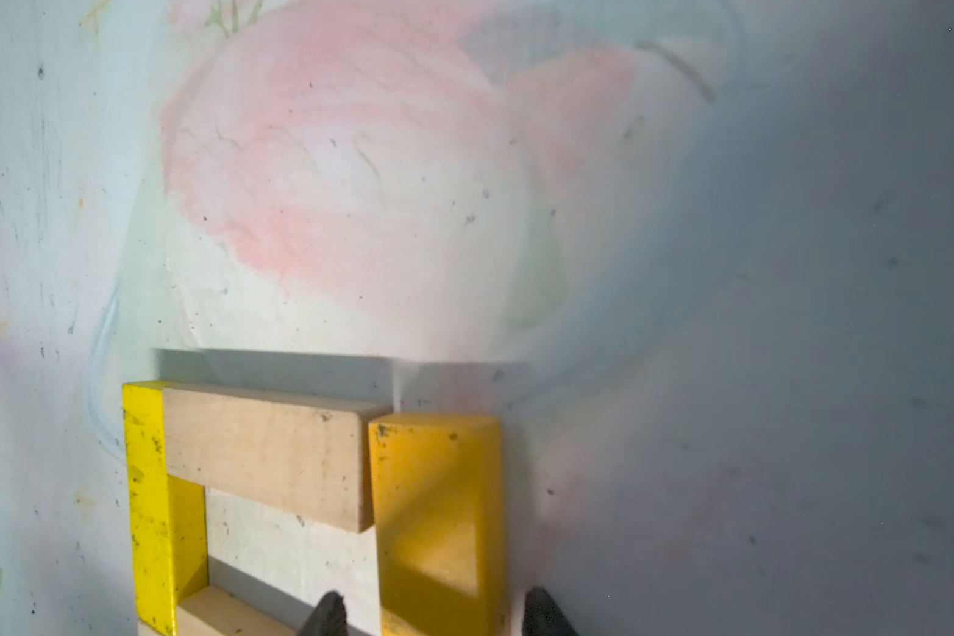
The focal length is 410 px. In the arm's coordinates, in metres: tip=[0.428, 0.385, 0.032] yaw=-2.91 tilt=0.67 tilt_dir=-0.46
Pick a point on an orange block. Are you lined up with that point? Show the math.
Orange block: pixel (436, 500)
Going straight down, the gripper lands at: (426, 606)
Offset right in the image ≈ 0.005 m
Offset up in the image ≈ 0.026 m
Image right, in the arm's axes = (cos(yaw), sin(yaw)) = (cos(-2.91), sin(-2.91)) = (-0.973, -0.230)
Image up, in the arm's axes = (-sin(yaw), cos(yaw)) = (0.230, -0.973)
Move = offset right · image right + offset up · image up = 0.005 · (-0.973, -0.230) + 0.026 · (0.230, -0.973) = (0.001, -0.026) m
Target = tip + move = (0.428, 0.385) + (0.001, -0.026) = (0.429, 0.359) m
Length of the move = √(0.001² + (-0.026)²) = 0.026 m
Lined up (within 0.02 m)? 0.026 ≥ 0.02, so no
